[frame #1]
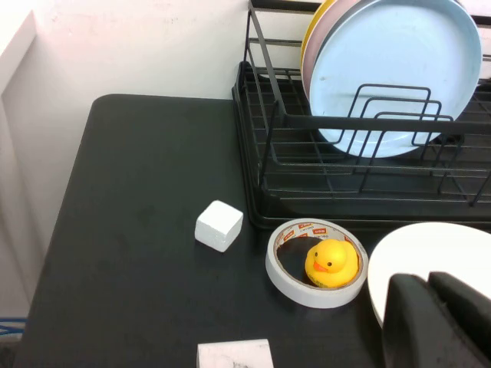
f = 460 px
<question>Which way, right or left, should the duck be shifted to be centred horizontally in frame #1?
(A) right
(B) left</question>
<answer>B</answer>
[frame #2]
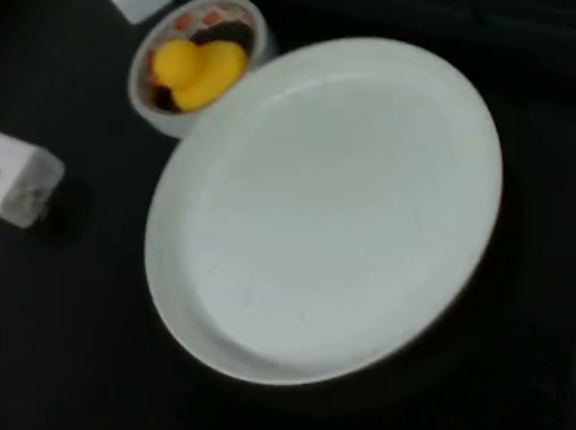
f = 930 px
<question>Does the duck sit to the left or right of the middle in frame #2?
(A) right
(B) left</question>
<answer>B</answer>
